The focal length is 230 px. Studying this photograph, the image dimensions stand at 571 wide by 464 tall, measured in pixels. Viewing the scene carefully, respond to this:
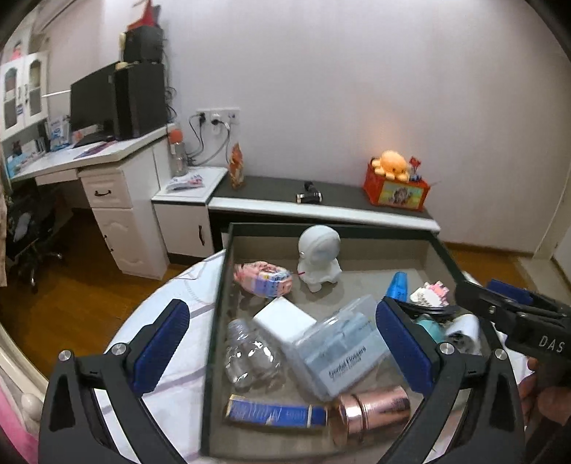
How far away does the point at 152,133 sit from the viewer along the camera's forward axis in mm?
875

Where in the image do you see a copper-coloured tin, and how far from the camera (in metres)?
[370, 408], 0.111 metres

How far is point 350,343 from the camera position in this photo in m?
0.155

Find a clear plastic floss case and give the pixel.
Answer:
[341,346]

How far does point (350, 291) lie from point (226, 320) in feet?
0.482

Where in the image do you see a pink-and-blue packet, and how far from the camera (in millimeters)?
(262, 278), 219 millimeters

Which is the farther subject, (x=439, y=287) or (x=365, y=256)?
(x=365, y=256)

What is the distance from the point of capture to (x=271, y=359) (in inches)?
6.65

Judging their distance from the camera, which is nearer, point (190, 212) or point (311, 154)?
point (190, 212)

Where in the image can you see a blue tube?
(275,413)

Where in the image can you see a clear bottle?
(249,354)

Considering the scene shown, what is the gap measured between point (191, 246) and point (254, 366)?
3.501 ft

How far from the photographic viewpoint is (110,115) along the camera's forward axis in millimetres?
853

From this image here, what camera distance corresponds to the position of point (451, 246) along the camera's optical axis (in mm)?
1506

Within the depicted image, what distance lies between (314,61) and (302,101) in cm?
23.4

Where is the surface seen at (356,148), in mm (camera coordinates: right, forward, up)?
(394, 1156, 463)

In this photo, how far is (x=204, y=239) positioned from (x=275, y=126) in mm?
697

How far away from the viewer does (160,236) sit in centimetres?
107.8

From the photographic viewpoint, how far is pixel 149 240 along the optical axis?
3.190 feet

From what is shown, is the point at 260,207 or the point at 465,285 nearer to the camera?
the point at 465,285

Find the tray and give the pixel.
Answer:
(227,287)

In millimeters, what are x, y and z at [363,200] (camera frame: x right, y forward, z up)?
(409, 1128, 164)

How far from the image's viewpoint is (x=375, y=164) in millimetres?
1057
